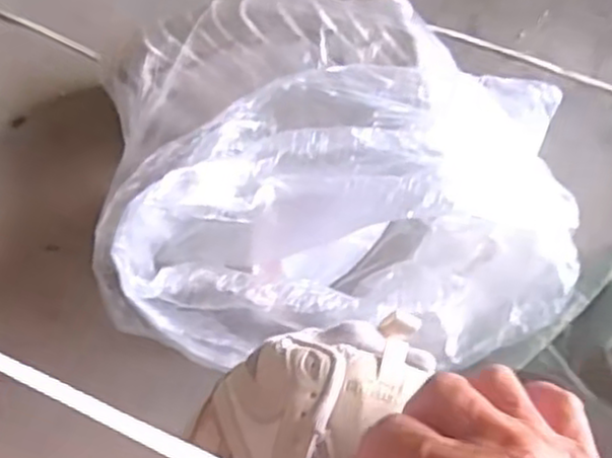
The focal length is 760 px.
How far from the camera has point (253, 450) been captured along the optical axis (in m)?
0.340

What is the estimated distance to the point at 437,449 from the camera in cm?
27.3

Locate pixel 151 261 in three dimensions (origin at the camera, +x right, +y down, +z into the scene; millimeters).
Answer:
(-135, 29, 660)

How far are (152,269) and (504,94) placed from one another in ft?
1.569

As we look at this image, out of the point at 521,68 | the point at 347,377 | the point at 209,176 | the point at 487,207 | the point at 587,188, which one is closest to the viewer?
the point at 347,377

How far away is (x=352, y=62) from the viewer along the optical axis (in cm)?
80.0

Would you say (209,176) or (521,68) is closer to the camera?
(209,176)

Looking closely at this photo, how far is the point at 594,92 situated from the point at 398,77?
32.1cm

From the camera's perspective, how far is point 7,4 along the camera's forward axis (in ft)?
3.417

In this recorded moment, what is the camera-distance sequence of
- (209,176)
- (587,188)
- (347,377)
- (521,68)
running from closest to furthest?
(347,377) → (209,176) → (587,188) → (521,68)

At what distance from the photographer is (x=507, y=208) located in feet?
2.494

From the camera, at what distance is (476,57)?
1007mm

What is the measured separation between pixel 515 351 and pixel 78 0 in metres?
0.751

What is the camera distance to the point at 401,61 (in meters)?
0.811

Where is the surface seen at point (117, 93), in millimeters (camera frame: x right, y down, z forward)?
(-207, -148, 835)

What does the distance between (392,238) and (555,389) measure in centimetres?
53.2

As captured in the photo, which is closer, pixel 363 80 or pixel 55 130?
pixel 363 80

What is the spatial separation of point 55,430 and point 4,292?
18.4cm

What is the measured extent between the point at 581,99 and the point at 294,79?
0.399m

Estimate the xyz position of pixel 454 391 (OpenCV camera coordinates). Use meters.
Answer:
(0.058, 0.064, 0.294)

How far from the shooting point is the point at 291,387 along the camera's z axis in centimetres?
35.1

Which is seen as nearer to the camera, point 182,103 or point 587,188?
point 182,103

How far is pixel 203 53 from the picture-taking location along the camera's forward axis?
830mm
